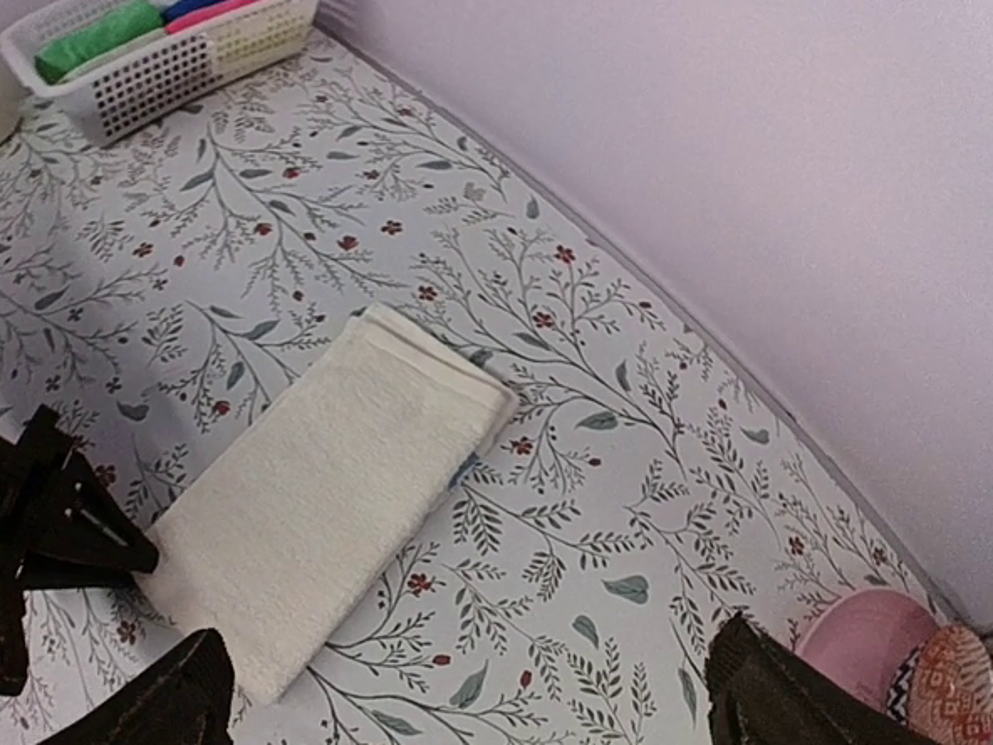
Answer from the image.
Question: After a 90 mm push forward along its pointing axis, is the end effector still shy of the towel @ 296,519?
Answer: yep

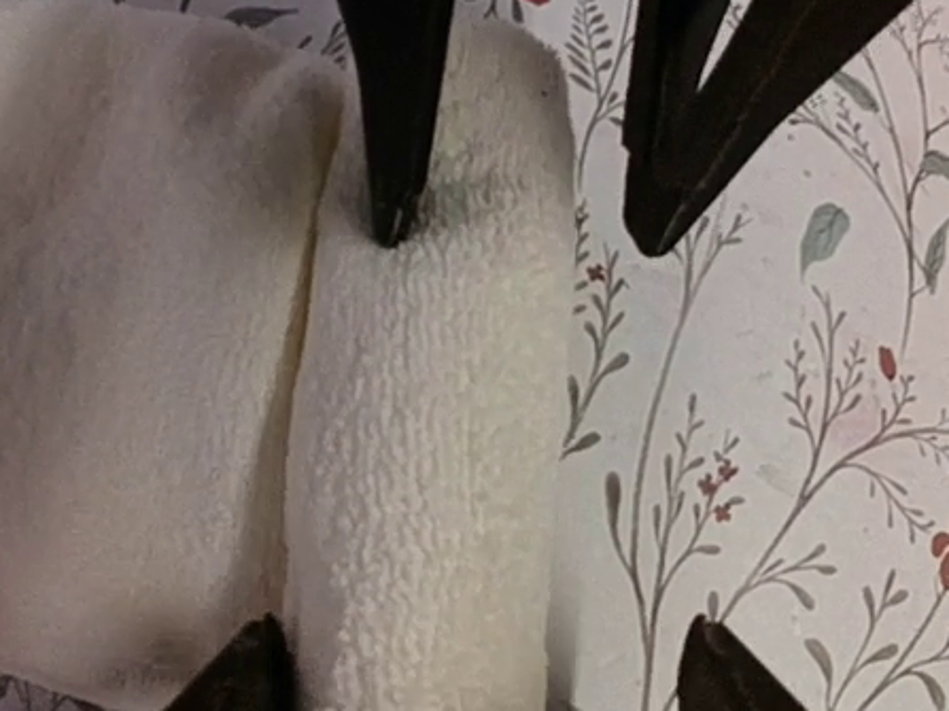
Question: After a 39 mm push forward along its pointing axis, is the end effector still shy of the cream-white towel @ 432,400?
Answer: nope

